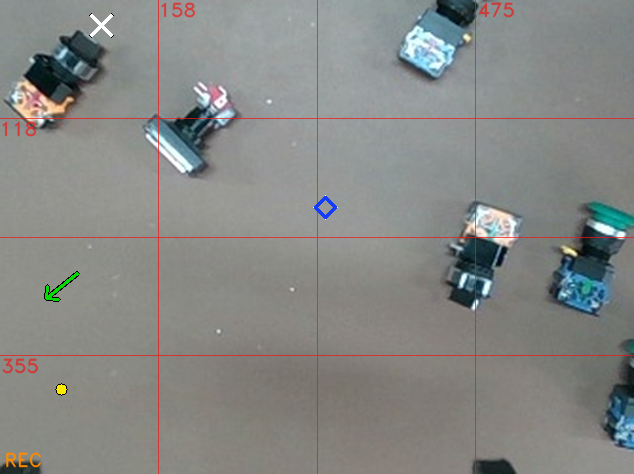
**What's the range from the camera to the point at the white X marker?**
55.6 centimetres.

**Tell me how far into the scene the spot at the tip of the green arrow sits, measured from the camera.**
58.8 centimetres.

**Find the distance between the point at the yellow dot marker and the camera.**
59.7 centimetres.

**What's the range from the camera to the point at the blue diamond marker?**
56.6 centimetres.

